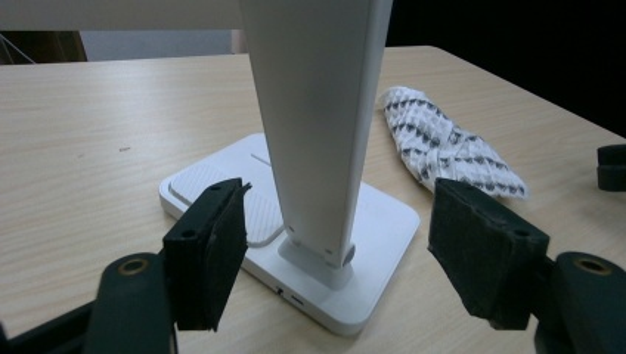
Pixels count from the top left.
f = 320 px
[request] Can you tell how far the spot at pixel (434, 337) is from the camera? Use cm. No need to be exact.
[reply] 19 centimeters.
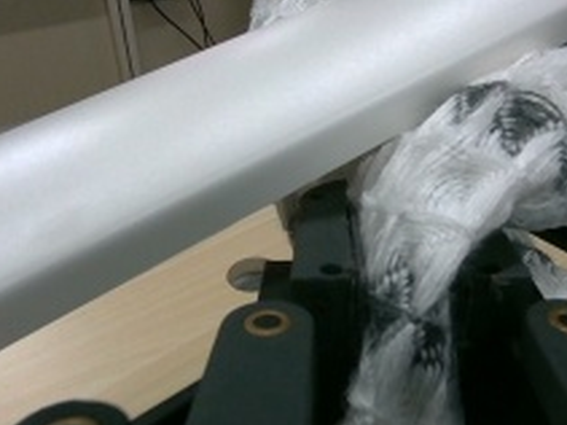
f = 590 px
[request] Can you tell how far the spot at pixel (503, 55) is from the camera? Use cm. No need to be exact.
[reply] 9 centimeters.
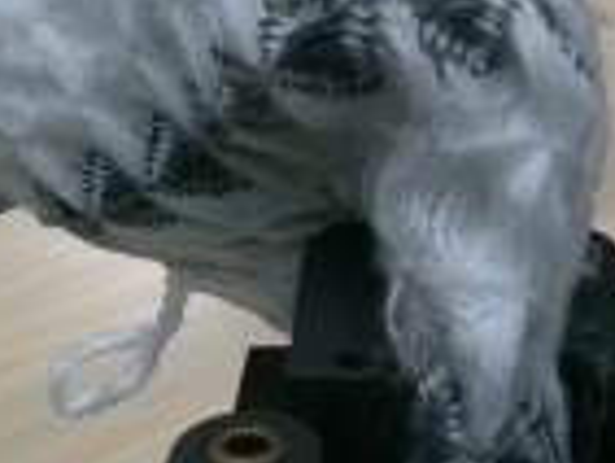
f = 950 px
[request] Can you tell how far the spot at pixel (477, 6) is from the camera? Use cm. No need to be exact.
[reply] 8 centimeters.
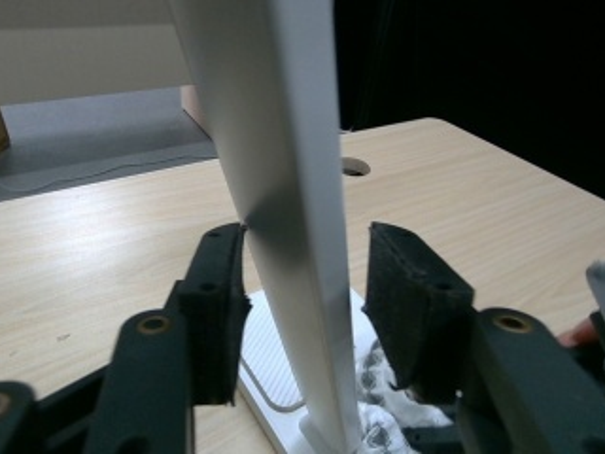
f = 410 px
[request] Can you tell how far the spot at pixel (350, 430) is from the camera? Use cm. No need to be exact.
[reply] 16 centimeters.
